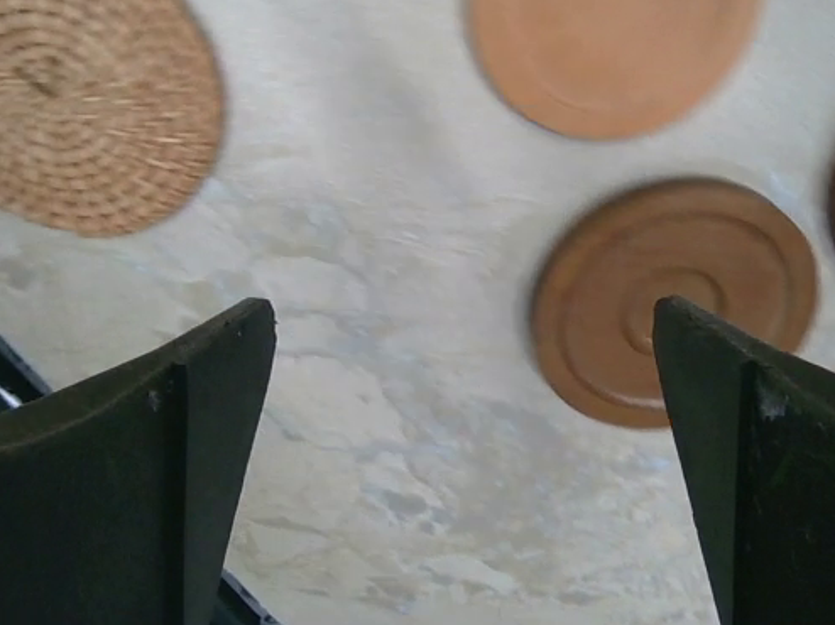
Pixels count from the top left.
For the fingers to line up with the ringed coaster at (71, 90), the hand should shift 12 centimeters to the left.
